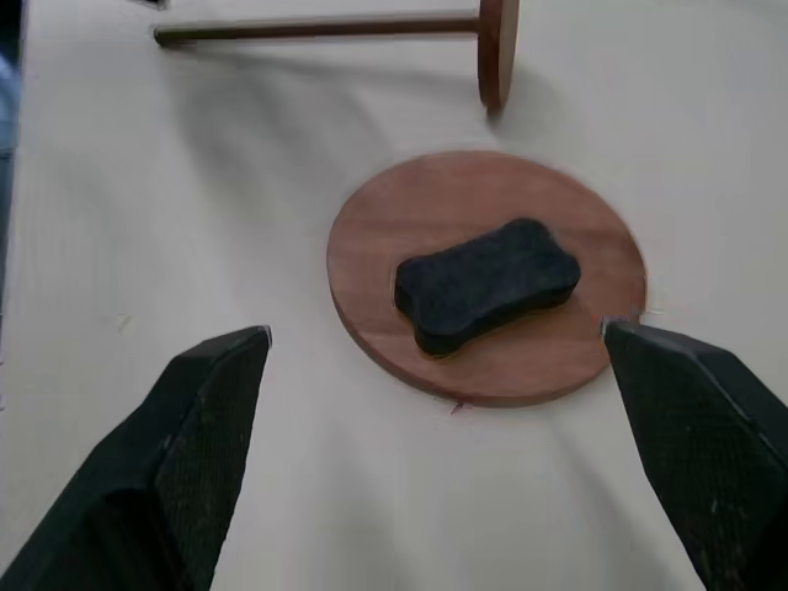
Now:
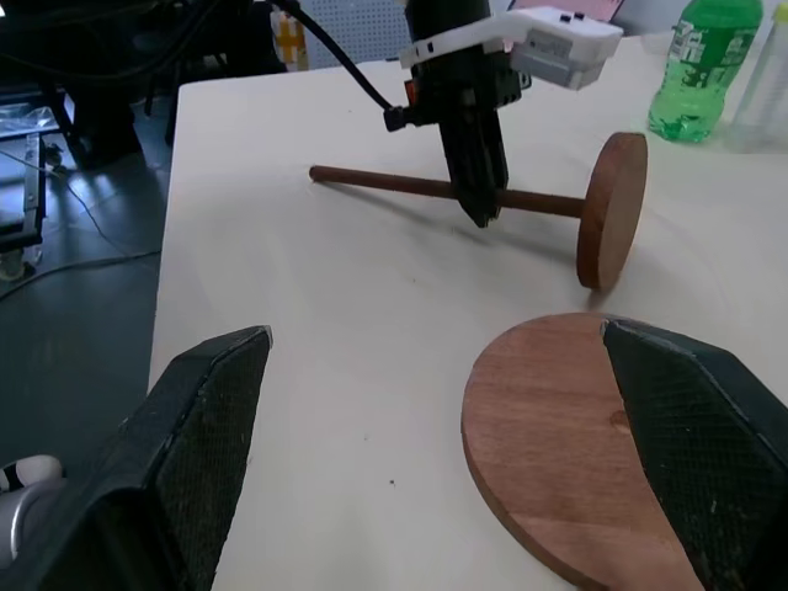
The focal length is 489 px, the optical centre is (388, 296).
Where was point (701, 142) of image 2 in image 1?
out of view
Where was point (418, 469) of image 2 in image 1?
[281, 304]
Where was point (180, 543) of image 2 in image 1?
on the gripper
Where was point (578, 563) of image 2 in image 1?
[418, 369]
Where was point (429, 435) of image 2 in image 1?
[295, 273]
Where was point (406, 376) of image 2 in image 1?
[277, 221]
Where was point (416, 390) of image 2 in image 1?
[286, 234]
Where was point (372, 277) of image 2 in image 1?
[249, 127]
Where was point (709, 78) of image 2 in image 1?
out of view
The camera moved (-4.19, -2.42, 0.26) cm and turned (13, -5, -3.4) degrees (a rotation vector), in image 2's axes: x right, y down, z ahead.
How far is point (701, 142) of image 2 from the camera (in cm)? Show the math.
In image 1: out of view, so can't triangulate
Estimated depth: about 45.7 cm
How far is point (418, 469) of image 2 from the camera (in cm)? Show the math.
In image 1: (281, 304)
Lens distortion: small
With the camera's turn undone = (281, 304) rotated by (-13, 5, 3.4) degrees = (319, 411)
Parallax in x = 319 - 418 = -99 px
Pixels from centre = 319 - 388 = -69 px
Depth = (focal length * move right - pixels from centre * move ahead) / parallax = (489 * (-4.19) - (-69) * 0.26) / (-99) = (-2048.91 - (-17.94)) / (-99) = -2030.97 / (-99) = 20.5 cm
